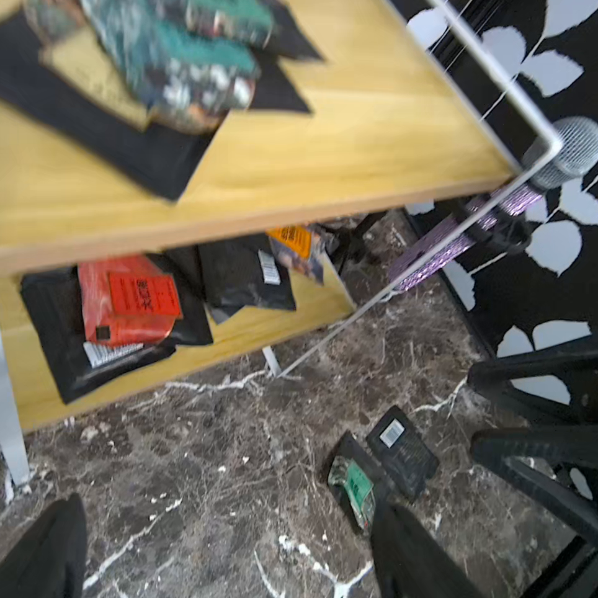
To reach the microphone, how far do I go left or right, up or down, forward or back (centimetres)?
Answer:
28.0 cm to the right, 4.0 cm up and 30.2 cm forward.
